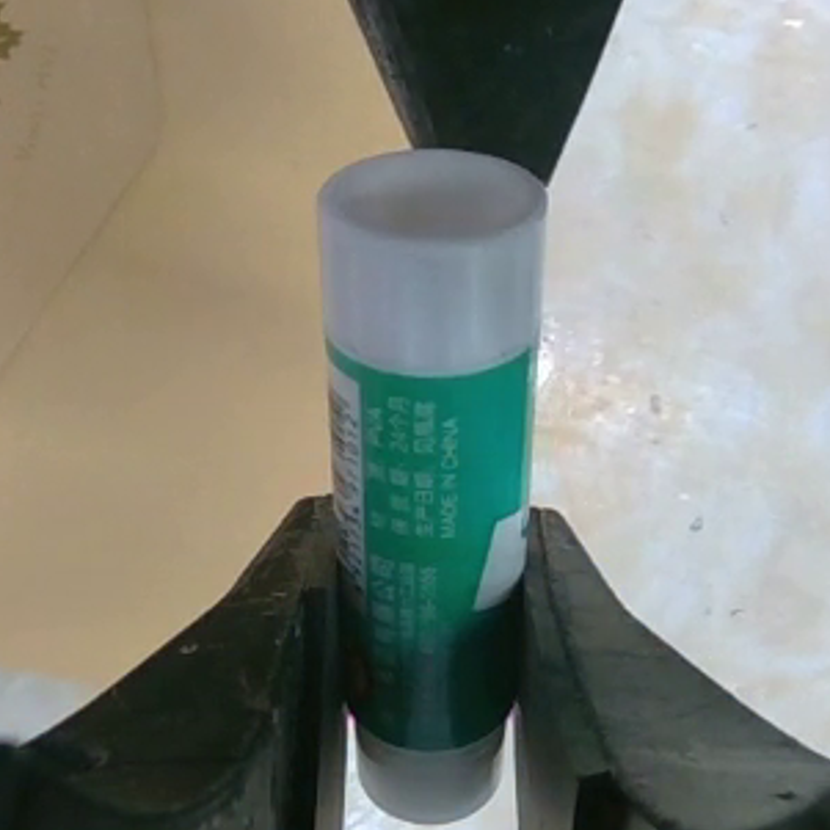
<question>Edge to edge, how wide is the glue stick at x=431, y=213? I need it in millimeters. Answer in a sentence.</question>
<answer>To fit around the glue stick at x=431, y=213, the fingers should spread 18 millimeters.</answer>
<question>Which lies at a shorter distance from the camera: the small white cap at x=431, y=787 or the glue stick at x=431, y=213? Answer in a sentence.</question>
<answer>Looking at the small white cap at x=431, y=787 and the glue stick at x=431, y=213, what sits nearer the lens is the glue stick.</answer>
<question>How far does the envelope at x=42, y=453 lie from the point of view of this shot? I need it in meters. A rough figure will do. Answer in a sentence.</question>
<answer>From where the picture was taken, the envelope at x=42, y=453 is about 0.23 meters away.</answer>
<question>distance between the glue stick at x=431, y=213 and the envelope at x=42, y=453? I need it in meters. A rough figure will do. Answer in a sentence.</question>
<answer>distance from the glue stick at x=431, y=213 to the envelope at x=42, y=453 is roughly 0.16 meters</answer>
